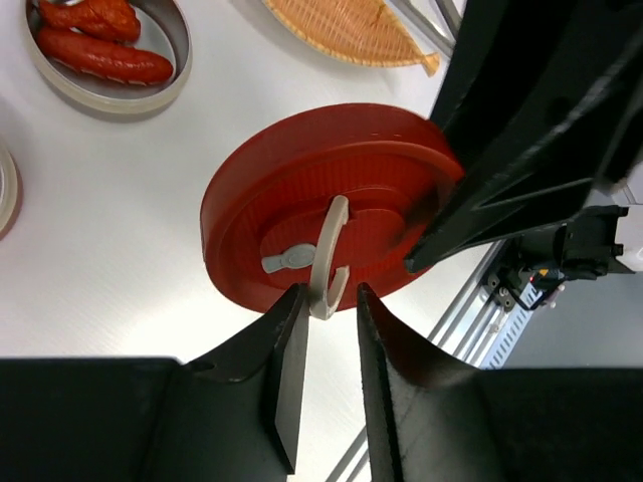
Pixel [394, 217] appears at a camera distance of 0.162 m.
Of pixel [624, 364] and pixel [400, 152], the one farther from the camera is pixel [624, 364].
The z-distance from the camera to pixel [350, 388] is 0.439 m.
Measured from the camera, pixel [512, 245] is 0.566 m away.
From the viewpoint of this photo, pixel [297, 163] is 0.121 m away.
Relative to the camera, pixel [244, 348] sits at a depth of 0.084 m.
